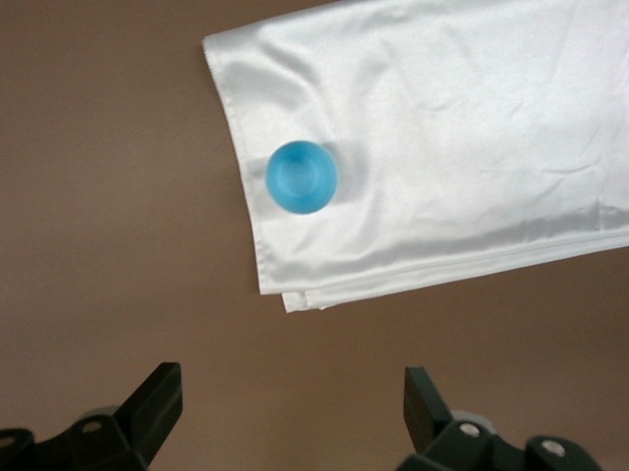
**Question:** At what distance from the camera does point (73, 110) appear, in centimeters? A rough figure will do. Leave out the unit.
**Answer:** 46

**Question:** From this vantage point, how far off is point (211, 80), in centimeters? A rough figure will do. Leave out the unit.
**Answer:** 45

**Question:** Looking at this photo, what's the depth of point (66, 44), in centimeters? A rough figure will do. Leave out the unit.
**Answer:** 45

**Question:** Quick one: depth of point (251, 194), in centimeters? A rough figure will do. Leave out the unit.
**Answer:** 48

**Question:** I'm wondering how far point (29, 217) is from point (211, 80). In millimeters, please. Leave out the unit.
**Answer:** 298

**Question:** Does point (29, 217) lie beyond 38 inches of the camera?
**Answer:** No.

